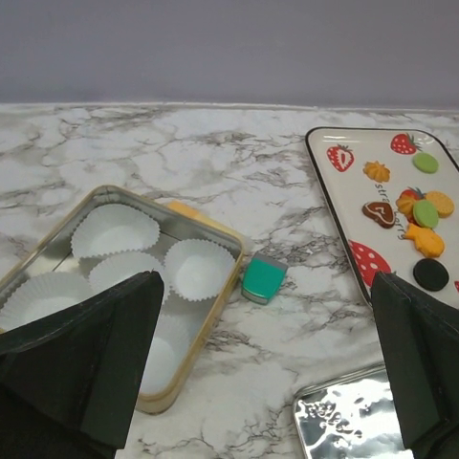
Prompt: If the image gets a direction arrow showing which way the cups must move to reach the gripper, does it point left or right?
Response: right

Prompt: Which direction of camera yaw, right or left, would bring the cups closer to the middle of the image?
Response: left

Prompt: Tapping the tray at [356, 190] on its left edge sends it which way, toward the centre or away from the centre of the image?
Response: away from the centre

